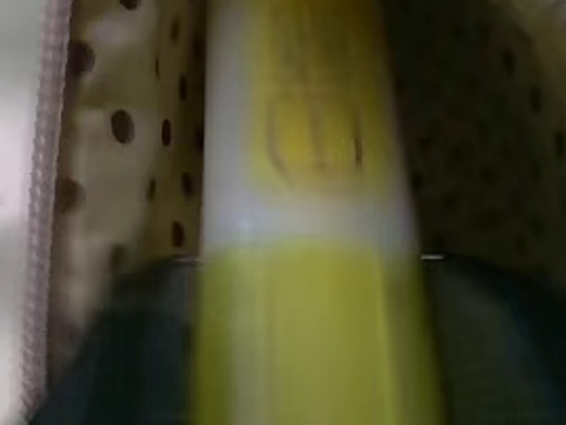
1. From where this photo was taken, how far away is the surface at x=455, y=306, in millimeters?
That's 87 mm.
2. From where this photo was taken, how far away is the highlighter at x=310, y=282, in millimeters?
That's 88 mm.
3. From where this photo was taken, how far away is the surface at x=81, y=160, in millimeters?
That's 91 mm.
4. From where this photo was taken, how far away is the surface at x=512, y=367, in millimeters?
That's 75 mm.
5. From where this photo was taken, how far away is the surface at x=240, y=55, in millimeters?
That's 101 mm.
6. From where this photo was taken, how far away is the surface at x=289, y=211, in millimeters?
That's 92 mm.
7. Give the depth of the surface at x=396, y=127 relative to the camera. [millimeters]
The depth is 104 mm.
